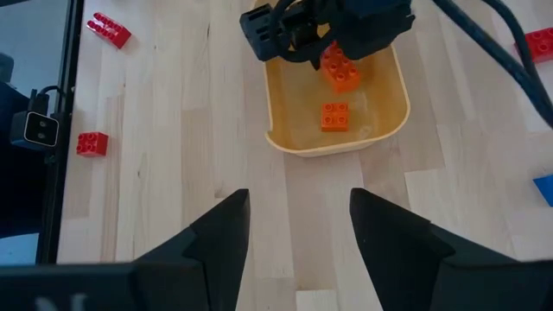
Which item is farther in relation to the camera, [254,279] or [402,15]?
[254,279]

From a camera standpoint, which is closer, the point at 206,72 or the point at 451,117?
the point at 451,117

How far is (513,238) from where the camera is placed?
0.30 metres

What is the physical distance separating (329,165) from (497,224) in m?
0.20

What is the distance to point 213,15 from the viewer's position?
0.44 metres

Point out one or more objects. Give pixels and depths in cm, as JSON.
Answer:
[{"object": "square orange brick", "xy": [335, 116], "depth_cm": 34.4}]

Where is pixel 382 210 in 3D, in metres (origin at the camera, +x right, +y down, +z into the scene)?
(0.031, 0.017, 0.083)

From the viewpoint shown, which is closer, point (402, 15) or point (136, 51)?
point (402, 15)

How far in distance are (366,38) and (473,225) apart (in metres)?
0.24

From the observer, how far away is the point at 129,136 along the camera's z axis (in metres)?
0.41

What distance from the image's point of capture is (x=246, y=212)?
0.09m

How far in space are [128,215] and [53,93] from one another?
0.810ft

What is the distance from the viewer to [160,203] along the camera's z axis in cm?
38.0

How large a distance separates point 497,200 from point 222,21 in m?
0.44

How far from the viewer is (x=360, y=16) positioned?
0.707ft

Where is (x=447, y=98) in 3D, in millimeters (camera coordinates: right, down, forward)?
(210, -70, 345)

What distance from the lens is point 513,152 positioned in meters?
0.32

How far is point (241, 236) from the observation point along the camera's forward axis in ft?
0.28
